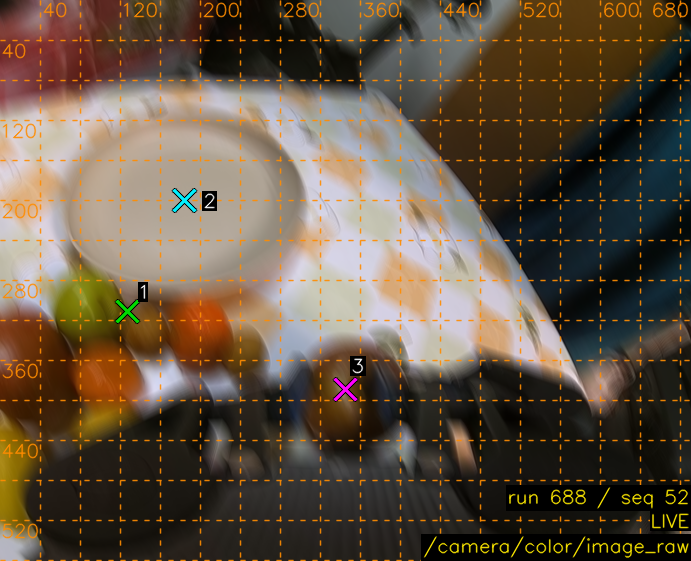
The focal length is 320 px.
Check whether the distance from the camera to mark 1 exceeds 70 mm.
Yes.
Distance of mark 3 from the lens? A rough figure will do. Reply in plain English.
Looking through the camera, mark 3 is about 148 mm away.
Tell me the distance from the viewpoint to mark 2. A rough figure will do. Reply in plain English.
Measured from the camera, mark 2 is 224 mm away.
